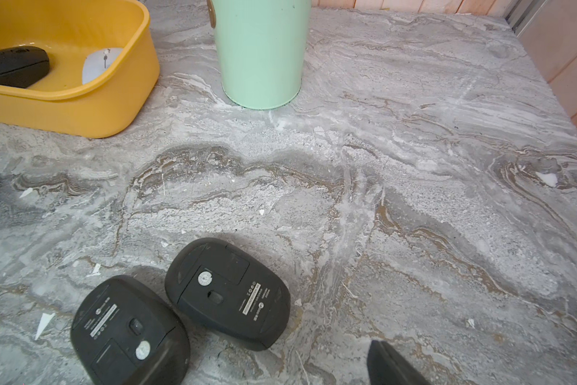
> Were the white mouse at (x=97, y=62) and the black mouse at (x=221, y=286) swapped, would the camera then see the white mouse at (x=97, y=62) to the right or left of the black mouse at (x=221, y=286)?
right
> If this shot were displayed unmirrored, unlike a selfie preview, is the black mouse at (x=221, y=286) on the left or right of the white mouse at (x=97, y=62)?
right
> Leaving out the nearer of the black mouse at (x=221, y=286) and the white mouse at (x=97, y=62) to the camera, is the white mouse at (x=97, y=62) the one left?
yes
